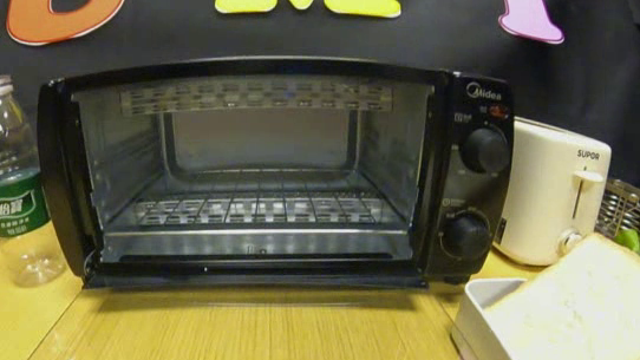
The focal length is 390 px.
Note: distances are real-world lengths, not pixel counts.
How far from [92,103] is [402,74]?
0.21 metres

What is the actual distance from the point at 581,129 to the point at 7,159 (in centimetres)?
96.9

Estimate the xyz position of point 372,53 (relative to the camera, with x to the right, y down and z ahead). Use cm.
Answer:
(9.7, -26.5, 65.0)

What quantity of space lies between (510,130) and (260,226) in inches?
8.30

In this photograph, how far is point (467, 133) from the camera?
0.799ft

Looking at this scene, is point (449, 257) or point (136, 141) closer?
point (449, 257)

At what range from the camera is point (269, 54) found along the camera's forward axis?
63.6 cm

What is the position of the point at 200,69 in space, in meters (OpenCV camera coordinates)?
(-0.070, -0.081, 0.217)

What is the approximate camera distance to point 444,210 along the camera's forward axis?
0.26 meters

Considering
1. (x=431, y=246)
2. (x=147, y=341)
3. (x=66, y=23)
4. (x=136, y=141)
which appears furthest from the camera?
(x=66, y=23)

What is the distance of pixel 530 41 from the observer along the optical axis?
64.8 centimetres

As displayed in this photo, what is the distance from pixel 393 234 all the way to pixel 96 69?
61.2 cm

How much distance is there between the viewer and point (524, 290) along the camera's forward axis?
8.45 inches

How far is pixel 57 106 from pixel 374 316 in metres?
0.28

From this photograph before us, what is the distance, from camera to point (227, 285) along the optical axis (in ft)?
0.92

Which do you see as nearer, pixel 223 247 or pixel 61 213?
pixel 61 213

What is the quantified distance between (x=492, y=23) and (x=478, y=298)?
65.5 centimetres

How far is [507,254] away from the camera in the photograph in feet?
1.14

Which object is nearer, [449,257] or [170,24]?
[449,257]

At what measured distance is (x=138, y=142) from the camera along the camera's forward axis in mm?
339

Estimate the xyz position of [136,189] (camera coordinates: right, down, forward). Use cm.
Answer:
(-17.2, 0.3, 32.9)

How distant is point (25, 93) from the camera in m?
0.55

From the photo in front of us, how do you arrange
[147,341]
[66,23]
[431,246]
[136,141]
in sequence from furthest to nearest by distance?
[66,23]
[136,141]
[431,246]
[147,341]
